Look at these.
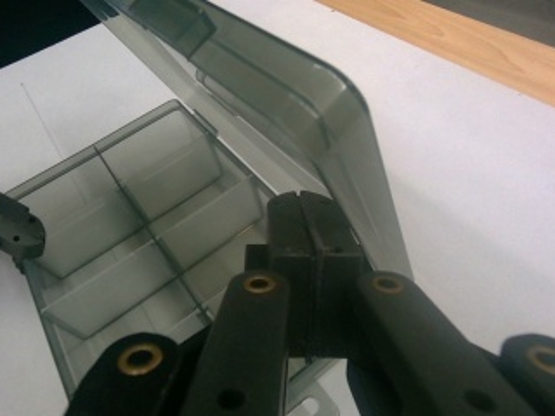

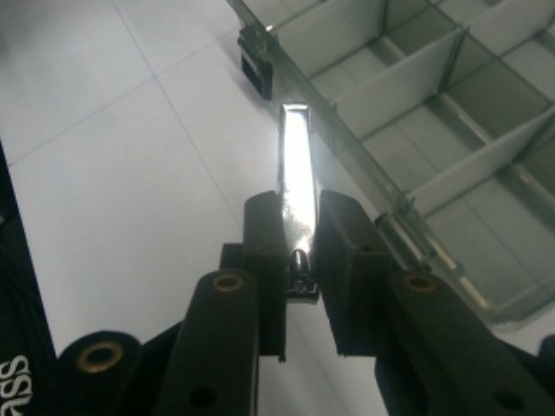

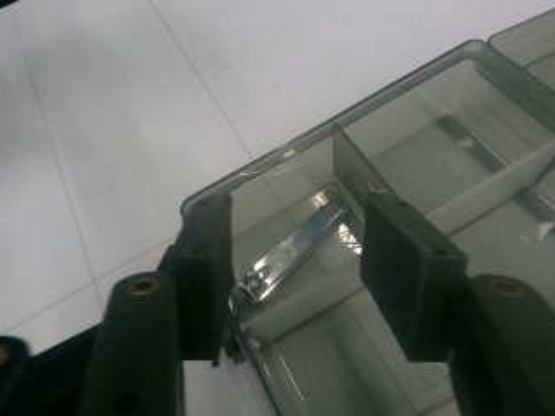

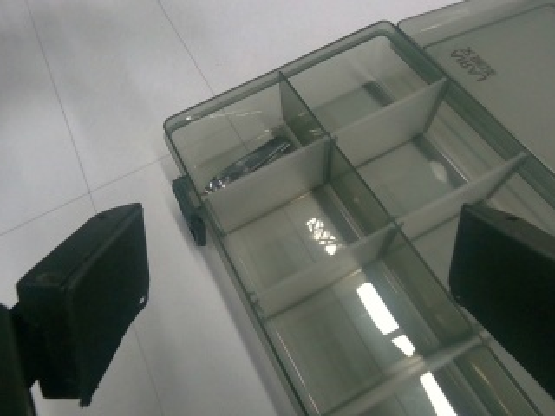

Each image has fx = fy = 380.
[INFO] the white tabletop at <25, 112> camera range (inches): 9.7
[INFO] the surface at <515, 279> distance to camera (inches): 3.1
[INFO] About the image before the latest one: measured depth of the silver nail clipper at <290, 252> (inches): 6.3
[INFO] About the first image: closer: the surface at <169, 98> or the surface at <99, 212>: surface at <99, 212>
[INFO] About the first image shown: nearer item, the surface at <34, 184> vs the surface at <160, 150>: surface at <34, 184>
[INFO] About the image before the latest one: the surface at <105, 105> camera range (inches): 8.6
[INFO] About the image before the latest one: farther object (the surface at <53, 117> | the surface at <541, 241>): surface at <53, 117>
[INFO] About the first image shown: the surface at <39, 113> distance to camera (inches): 13.6
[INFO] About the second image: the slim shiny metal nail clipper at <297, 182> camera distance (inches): 4.2
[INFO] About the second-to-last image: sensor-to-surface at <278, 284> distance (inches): 6.1
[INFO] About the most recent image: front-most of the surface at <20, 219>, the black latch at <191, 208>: black latch at <191, 208>
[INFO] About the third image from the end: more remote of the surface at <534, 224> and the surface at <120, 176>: surface at <120, 176>
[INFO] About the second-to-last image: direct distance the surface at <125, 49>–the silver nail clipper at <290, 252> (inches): 6.9
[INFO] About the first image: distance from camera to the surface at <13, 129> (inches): 13.2
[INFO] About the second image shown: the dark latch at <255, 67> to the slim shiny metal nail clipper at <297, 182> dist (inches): 4.1
